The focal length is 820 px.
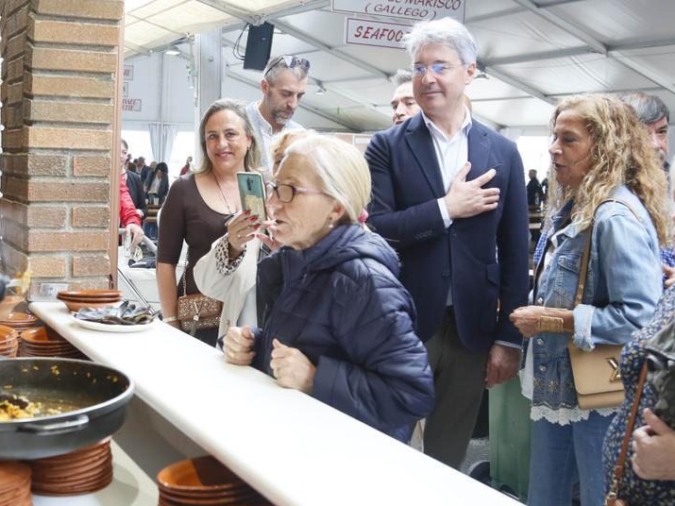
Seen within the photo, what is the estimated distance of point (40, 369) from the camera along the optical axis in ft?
6.21

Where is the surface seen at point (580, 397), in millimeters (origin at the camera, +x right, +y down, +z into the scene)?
(701, 421, 2471)

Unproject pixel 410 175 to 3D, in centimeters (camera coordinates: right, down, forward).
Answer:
(23, -25, 270)

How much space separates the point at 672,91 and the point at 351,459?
1340 cm

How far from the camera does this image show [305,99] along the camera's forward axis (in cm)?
2226

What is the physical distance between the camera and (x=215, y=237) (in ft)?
10.0

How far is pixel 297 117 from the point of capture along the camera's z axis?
23.1m

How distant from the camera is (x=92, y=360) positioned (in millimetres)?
2223

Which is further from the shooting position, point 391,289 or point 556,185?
point 556,185

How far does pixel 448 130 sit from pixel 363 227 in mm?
882

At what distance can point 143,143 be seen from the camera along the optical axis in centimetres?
2382

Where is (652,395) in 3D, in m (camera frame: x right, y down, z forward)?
(0.61, 0.28, 1.68)

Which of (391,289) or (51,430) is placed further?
(391,289)

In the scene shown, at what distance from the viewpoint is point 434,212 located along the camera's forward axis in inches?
99.6

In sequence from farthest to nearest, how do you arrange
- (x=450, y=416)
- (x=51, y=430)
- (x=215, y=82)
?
1. (x=215, y=82)
2. (x=450, y=416)
3. (x=51, y=430)

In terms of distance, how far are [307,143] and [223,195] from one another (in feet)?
4.02

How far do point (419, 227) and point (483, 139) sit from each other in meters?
0.43

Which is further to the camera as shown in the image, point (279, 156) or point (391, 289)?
point (279, 156)

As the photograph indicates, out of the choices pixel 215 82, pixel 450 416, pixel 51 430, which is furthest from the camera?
pixel 215 82

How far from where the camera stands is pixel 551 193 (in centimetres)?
285

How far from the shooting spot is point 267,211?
7.50ft

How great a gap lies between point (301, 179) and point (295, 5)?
541 cm

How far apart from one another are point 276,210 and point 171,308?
1339mm
